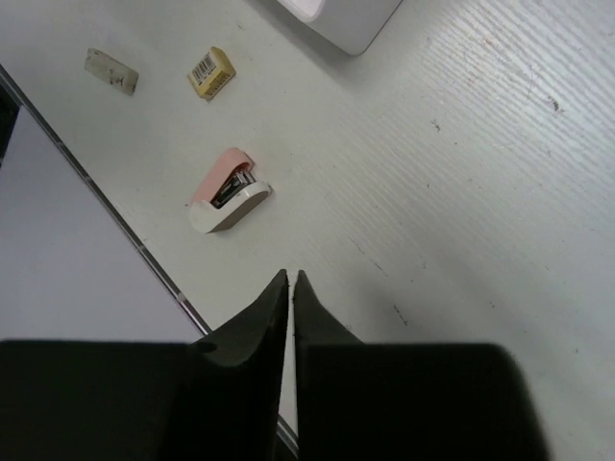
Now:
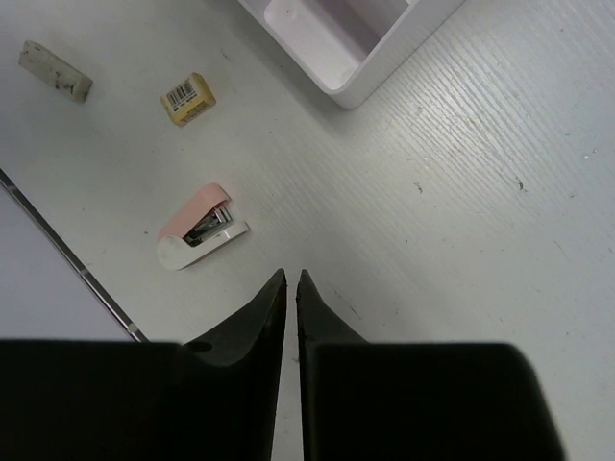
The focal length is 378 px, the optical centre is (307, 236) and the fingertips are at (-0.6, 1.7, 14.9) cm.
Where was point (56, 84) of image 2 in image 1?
[110, 80]
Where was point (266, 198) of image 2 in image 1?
[285, 158]
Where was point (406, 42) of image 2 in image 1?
out of view
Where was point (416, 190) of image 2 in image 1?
[433, 129]
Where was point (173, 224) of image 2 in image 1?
[202, 189]
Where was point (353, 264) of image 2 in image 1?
[374, 217]
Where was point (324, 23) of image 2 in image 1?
out of view
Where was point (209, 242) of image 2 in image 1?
[231, 202]
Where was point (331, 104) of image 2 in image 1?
[338, 53]
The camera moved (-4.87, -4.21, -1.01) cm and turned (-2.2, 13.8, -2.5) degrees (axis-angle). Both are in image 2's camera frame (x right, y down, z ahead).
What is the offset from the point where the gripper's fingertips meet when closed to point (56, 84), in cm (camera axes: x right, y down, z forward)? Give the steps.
Match in image 1: (110, 80)
Lens distortion: small
Without the rotation = (110, 80) rotated by (2.2, -13.8, 2.5) degrees = (-22, 20)
Disparity in x = -22 - 56 = -78 px
Pixels from centre = -22 - 307 = -329 px
Depth = (focal length · move right - pixels from centre · move ahead) / disparity = (378 · (-4.87) - (-329) · (-1.01)) / (-78) = (-1840.86 - 332.29) / (-78) = -2173.15 / (-78) = 27.9 cm
Right of the camera ≈ -18.9 cm
Down from the camera ≈ -11.4 cm
From the fingertips = (right, down, depth) - fingertips = (-18.9, -11.4, 27.9) - (-0.6, 1.7, 14.9) = (-18.3, -13.1, 13.0) cm
Between the fingers? no
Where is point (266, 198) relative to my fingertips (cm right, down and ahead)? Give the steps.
Match in image 1: (285, 158)
Lens distortion: small
Without the rotation = (285, 158) rotated by (2.2, -13.8, 2.5) degrees = (194, 136)
Disparity in x = 194 - 266 = -72 px
Pixels from centre = 194 - 307 = -113 px
Depth = (focal length · move right - pixels from centre · move ahead) / disparity = (378 · (-4.87) - (-113) · (-1.01)) / (-72) = (-1840.86 - 114.13) / (-72) = -1954.99 / (-72) = 27.2 cm
Right of the camera = (x - centre x) · depth / focal length = (266 - 307) · 27.2 / 378 = -3.0 cm
Down from the camera = (y - centre y) · depth / focal length = (198 - 236) · 27.2 / 378 = -2.7 cm
From the fingertips = (right, down, depth) - fingertips = (-3.0, -2.7, 27.2) - (-0.6, 1.7, 14.9) = (-2.4, -4.4, 12.3) cm
Between the fingers? no
